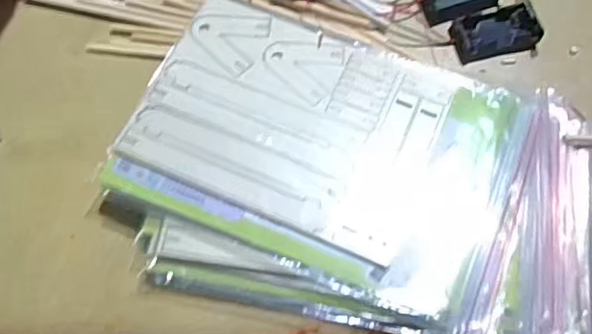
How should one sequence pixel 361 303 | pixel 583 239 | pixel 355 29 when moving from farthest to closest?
pixel 355 29, pixel 583 239, pixel 361 303

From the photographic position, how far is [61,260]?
36.4cm

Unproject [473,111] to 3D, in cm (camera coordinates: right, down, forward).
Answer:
(11.3, -3.6, 36.5)

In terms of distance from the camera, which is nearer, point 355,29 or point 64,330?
point 64,330

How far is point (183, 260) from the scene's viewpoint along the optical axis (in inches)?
13.58

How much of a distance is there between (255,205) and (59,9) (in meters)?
0.219

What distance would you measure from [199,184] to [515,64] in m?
0.240

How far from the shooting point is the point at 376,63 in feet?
1.240

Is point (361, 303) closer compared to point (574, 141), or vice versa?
point (361, 303)

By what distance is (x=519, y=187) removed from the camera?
355 mm

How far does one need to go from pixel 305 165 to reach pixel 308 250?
0.053 meters

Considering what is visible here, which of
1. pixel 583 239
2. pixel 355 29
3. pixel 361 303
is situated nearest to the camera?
pixel 361 303

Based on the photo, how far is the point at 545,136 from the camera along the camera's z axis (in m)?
0.376

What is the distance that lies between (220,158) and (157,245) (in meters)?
0.064

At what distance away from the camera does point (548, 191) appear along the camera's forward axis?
0.363m

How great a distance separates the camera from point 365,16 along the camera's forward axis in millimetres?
419

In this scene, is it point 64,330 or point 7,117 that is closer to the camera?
point 64,330

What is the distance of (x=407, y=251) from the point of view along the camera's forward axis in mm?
331

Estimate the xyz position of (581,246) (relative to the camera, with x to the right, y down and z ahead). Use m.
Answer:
(0.182, 0.051, 0.363)

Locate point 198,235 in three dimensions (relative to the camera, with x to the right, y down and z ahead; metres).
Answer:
(-0.057, 0.040, 0.346)

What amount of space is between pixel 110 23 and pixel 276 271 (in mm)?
224

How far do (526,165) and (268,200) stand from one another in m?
0.164

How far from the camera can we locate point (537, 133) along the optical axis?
0.374 metres
